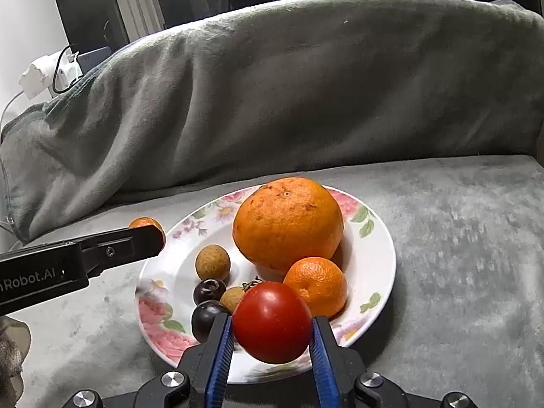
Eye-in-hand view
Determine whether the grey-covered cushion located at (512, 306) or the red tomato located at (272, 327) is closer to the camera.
the red tomato
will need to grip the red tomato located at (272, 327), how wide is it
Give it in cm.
3.2 cm
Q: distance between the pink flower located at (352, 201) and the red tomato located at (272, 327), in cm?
14.5 cm
